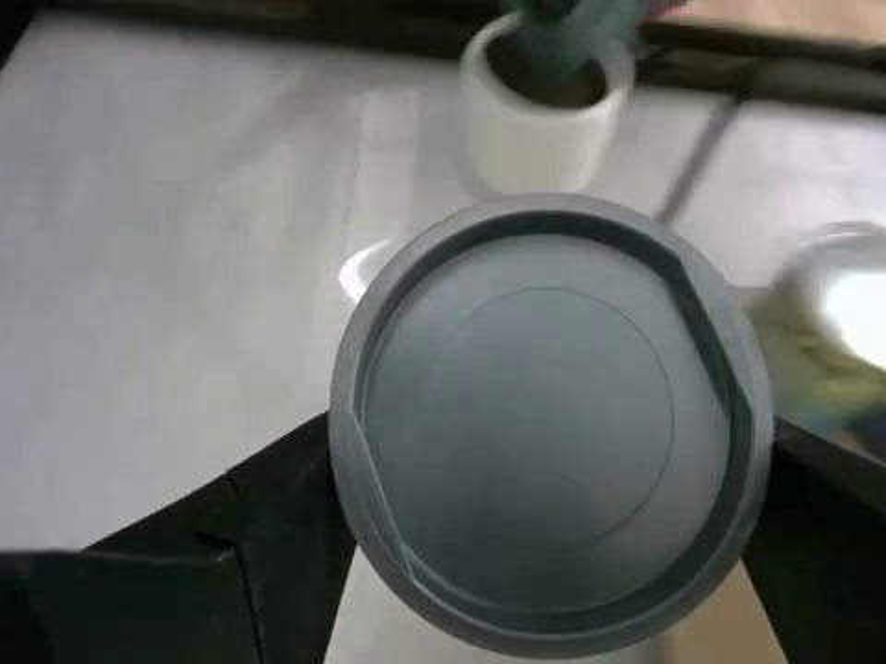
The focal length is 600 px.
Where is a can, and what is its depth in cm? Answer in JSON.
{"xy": [547, 425], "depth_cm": 9.6}
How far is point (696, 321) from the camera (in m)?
0.094
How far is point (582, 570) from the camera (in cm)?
9.2
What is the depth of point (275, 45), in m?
0.452
